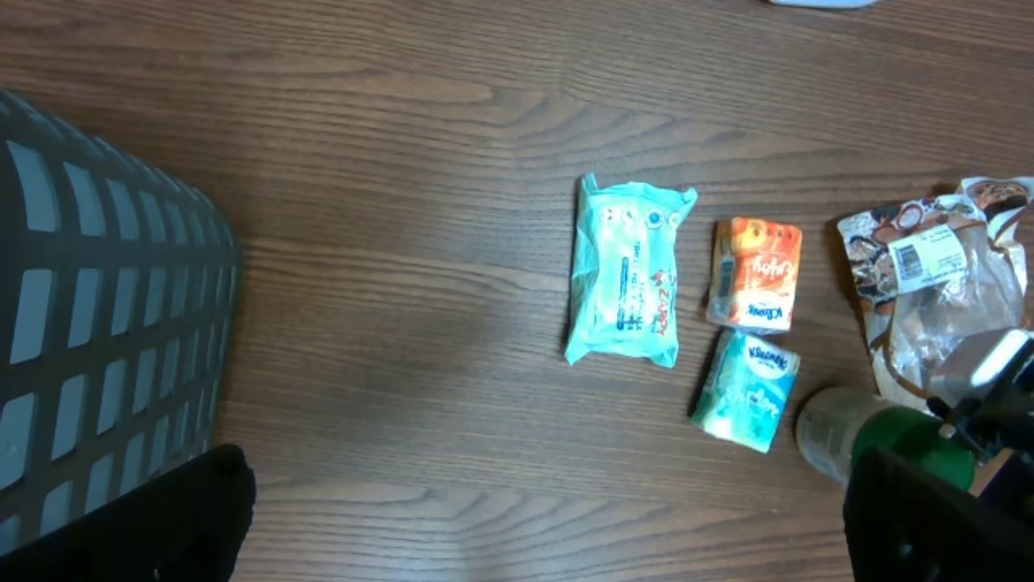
1. If this photo were rotated 180 degrees, which side of the green ribbed lid would the teal packet located at <634, 212> be on: left or right?
A) left
B) right
B
2. To stop the teal packet located at <634, 212> from being pushed sideways into the green ribbed lid, which side of the teal packet located at <634, 212> should a stopper go on, right or left, as the camera sees it?
A) right
B) left
A
